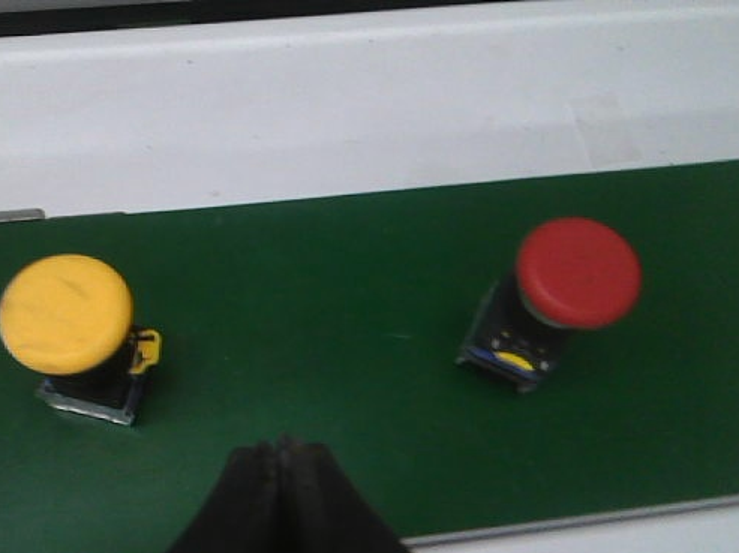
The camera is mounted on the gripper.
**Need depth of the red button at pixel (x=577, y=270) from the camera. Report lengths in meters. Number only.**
0.235

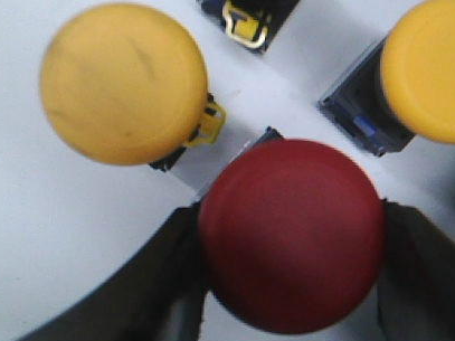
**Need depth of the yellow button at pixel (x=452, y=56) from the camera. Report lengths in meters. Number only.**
0.140

